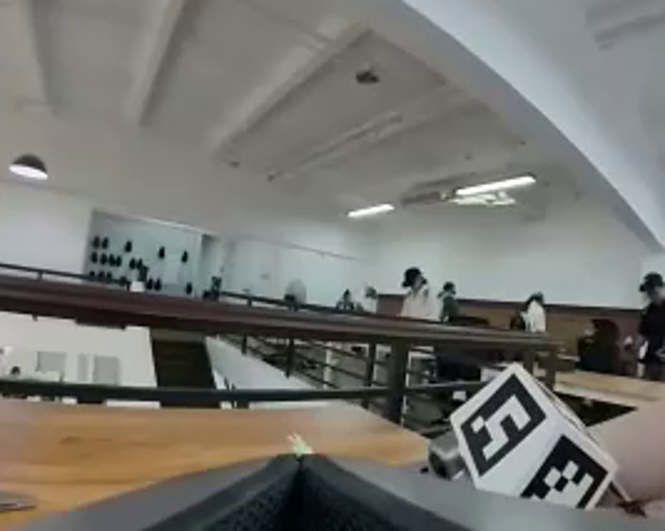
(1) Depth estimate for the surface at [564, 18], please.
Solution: 2.24 metres
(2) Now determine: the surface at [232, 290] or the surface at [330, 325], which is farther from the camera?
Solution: the surface at [232, 290]
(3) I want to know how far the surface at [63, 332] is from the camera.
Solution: 4.96 metres
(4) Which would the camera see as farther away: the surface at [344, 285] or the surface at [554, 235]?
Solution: the surface at [344, 285]
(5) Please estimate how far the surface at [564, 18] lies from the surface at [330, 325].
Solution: 2.83 metres
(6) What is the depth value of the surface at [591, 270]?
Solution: 4.62 metres
